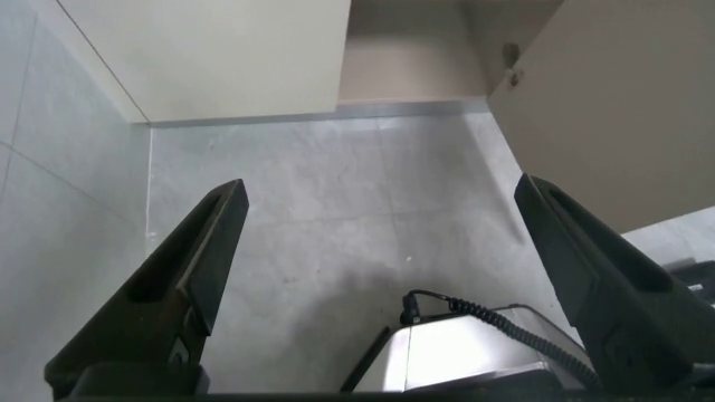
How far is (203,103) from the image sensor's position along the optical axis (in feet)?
2.41

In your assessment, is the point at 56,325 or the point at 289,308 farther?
the point at 289,308

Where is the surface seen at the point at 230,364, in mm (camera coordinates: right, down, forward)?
(-260, 325, 753)

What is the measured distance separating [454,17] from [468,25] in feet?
0.15

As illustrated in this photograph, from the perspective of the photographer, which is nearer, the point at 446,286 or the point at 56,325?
the point at 56,325

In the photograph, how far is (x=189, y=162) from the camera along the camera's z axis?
85.7cm

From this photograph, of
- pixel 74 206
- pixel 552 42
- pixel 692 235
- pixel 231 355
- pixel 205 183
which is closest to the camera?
pixel 74 206

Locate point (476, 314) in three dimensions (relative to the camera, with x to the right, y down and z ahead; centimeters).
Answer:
(20.6, 17.7, 60.6)

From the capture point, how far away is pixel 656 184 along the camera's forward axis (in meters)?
0.55

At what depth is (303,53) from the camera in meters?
0.65

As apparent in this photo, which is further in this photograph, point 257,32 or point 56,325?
point 257,32

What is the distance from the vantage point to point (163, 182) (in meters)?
0.83

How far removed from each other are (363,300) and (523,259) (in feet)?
1.40

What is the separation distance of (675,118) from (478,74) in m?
0.47

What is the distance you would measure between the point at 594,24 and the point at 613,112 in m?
0.16

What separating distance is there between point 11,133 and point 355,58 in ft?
2.16

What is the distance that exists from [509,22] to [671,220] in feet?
2.48

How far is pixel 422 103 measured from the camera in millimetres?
857

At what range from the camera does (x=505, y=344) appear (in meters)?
0.60

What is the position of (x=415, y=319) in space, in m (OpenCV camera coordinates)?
(0.102, 0.186, 0.609)

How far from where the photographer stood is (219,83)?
68.5 cm

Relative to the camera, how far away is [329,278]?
2.735 feet

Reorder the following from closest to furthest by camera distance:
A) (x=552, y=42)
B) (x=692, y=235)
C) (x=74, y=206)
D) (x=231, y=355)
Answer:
(x=74, y=206) < (x=552, y=42) < (x=231, y=355) < (x=692, y=235)
